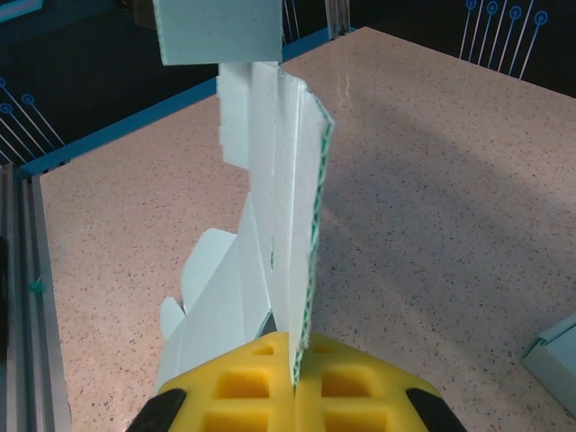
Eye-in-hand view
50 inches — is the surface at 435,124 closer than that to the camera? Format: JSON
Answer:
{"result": true}
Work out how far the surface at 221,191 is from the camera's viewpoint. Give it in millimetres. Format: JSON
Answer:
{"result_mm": 480}
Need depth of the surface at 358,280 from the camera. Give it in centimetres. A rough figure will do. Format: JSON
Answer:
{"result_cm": 35}
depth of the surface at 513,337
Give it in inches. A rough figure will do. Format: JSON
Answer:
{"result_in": 11}
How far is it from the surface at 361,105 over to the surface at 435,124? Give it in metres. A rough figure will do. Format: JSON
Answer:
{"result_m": 0.12}
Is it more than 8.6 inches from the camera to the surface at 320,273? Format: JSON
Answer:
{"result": true}
